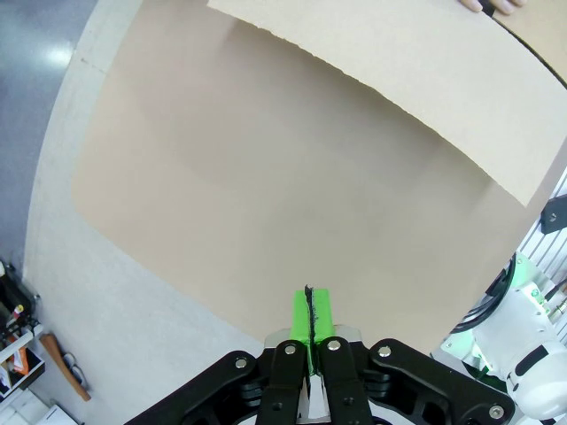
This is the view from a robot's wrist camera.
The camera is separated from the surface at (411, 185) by 13.7 in.
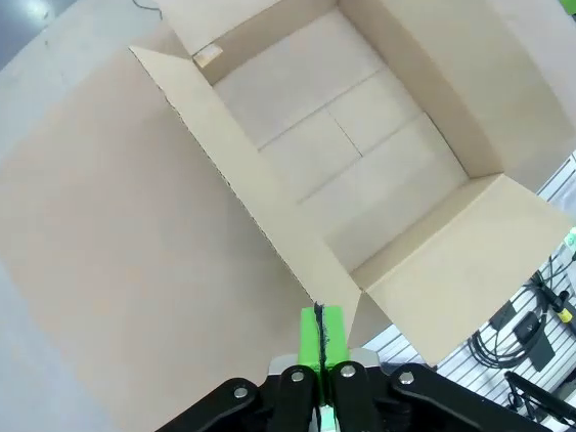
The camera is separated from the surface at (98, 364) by 20.6 in.
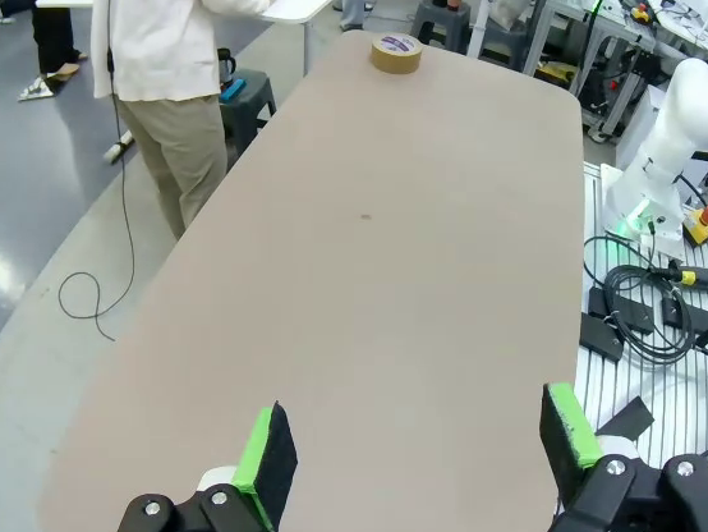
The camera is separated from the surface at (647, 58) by 69.4 in.
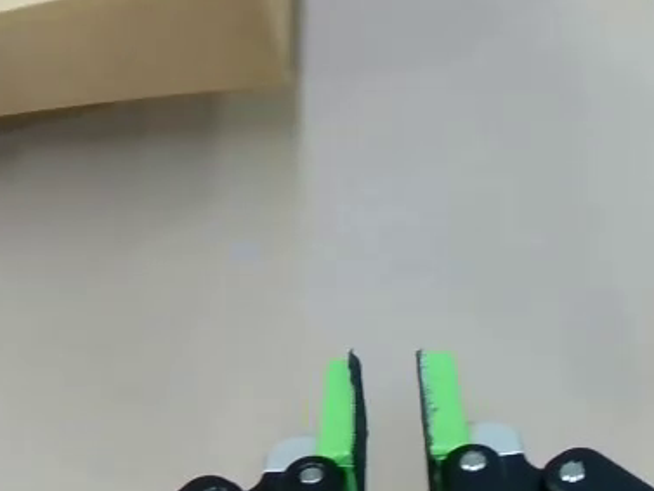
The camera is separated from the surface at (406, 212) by 15.7 in.
